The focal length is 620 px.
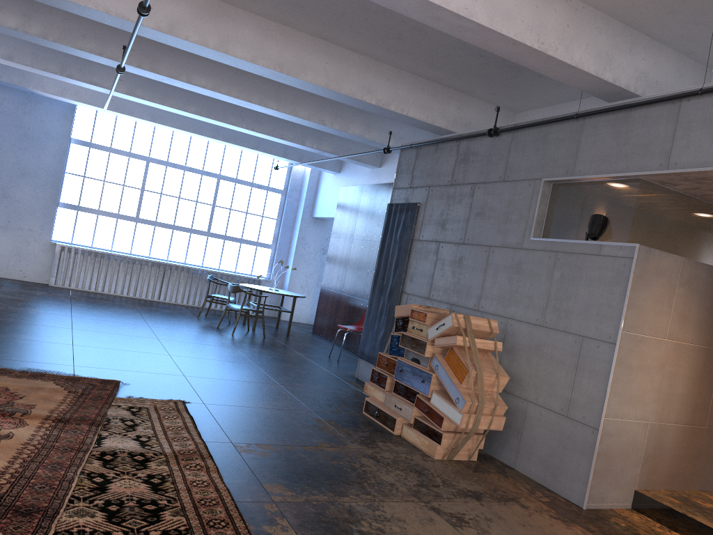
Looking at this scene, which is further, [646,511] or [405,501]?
[646,511]

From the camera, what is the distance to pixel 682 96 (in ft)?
15.1

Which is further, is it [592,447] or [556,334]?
[556,334]

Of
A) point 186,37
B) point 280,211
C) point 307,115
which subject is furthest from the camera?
point 280,211

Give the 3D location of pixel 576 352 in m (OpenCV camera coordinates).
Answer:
(1.65, 0.61, 5.23)

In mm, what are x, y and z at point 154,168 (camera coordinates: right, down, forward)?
(-4905, -2425, 13268)

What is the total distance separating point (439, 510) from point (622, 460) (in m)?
1.76

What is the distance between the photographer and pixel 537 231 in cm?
599

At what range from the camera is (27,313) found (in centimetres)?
868

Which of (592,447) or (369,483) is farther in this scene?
(592,447)

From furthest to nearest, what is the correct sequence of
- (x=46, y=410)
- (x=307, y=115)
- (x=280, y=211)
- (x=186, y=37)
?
(x=280, y=211) → (x=307, y=115) → (x=186, y=37) → (x=46, y=410)

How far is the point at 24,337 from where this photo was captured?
7119 mm

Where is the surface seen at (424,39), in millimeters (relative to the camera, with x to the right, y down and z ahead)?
(426, -2483, 6338)

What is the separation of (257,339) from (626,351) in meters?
6.95

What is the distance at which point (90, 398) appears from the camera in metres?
5.16

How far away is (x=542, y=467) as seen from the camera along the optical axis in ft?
17.6

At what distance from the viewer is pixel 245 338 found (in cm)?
1042

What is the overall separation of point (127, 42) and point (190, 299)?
684 cm

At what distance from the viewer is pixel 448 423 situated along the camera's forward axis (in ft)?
18.0

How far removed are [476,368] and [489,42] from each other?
270cm

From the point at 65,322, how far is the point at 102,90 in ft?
12.0

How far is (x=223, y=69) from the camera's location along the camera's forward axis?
27.0ft

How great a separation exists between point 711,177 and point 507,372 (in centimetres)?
247
